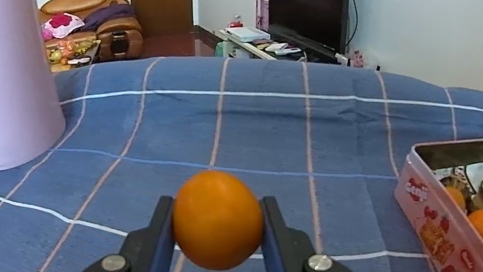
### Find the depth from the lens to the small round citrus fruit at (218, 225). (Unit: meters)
0.097m or so.

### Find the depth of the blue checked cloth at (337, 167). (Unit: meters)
0.267m or so.

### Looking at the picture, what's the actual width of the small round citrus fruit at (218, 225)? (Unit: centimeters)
I'd estimate 3.2cm.

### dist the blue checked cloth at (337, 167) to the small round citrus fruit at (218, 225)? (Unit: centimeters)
20.3cm or so.

